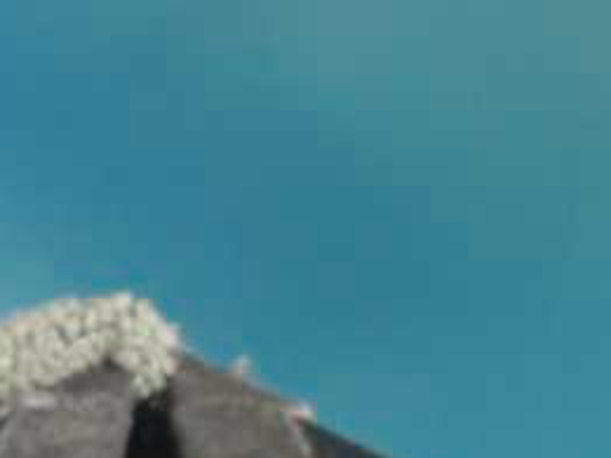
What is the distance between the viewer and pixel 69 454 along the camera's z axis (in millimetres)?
112

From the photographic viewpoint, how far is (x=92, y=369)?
13.7 cm

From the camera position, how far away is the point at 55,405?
0.127m

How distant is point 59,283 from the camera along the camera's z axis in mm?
453
